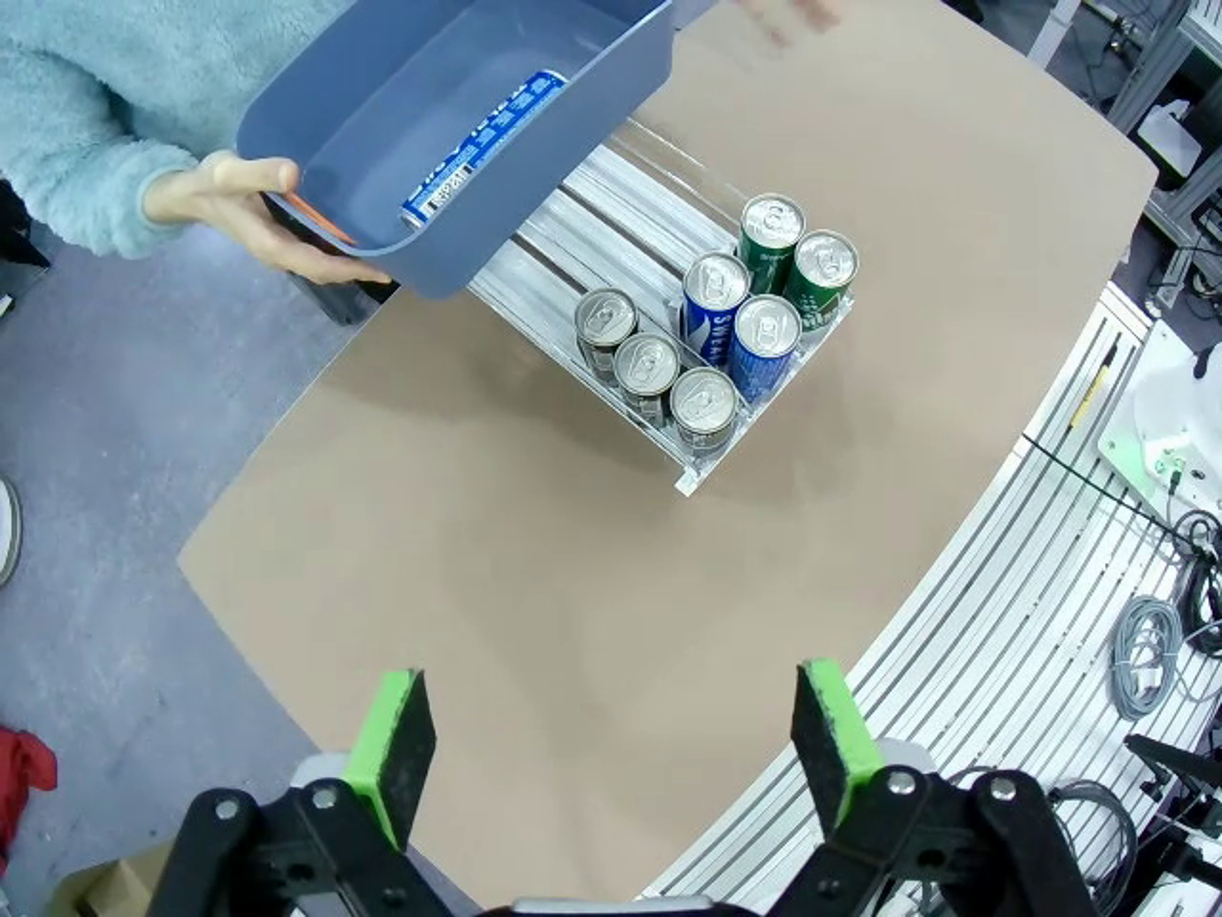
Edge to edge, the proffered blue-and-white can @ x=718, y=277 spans 4.0 cm.
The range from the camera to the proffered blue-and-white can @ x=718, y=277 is 51.6 cm.
